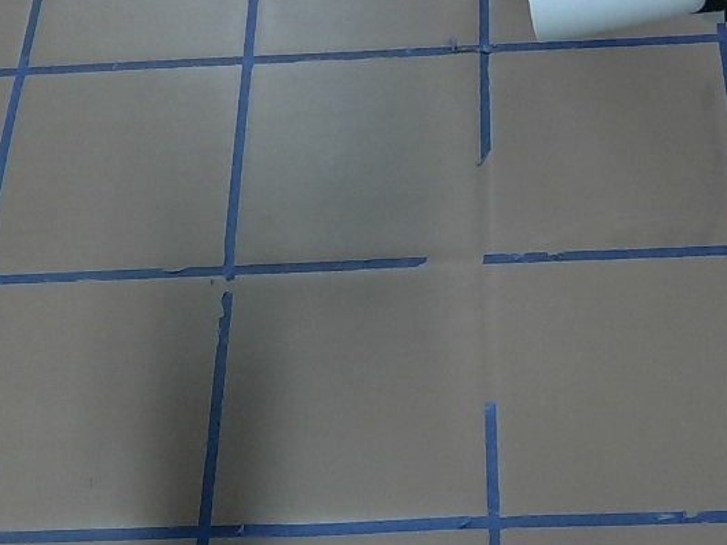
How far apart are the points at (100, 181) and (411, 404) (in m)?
0.390
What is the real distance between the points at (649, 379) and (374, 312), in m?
0.252
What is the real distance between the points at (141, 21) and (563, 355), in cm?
58.8
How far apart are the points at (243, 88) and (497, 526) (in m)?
0.514
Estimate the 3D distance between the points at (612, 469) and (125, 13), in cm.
70.3
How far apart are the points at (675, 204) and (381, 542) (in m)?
0.407
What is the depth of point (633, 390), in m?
0.827
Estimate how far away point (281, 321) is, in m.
0.871
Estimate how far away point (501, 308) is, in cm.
86.5
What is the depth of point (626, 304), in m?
0.862
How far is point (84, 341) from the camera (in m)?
0.872
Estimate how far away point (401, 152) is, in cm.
94.0
